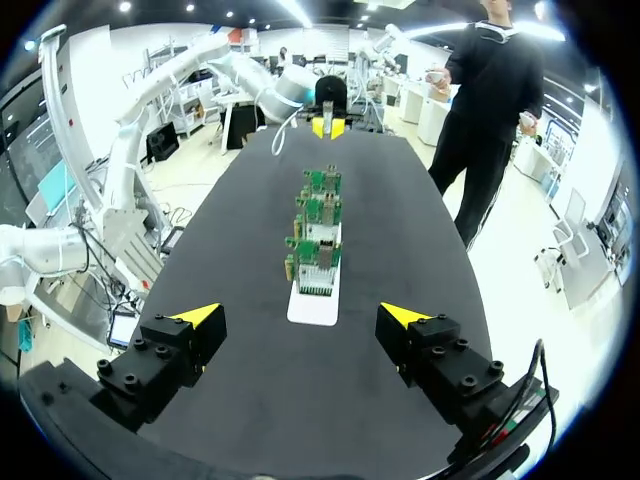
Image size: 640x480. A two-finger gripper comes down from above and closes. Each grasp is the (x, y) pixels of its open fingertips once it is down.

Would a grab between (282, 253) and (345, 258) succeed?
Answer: Yes

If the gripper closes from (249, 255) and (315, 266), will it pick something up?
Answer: No

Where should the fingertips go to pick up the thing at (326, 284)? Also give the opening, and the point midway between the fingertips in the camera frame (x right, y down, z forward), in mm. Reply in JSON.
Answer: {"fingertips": [[282, 245], [346, 267]], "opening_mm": 84, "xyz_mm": [6, 27, 250]}

